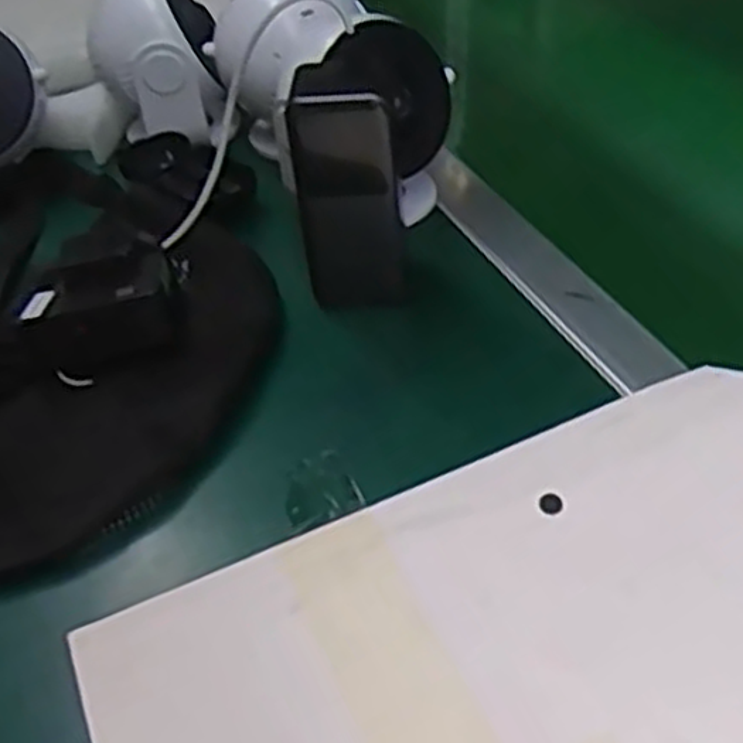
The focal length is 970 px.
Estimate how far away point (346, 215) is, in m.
0.52
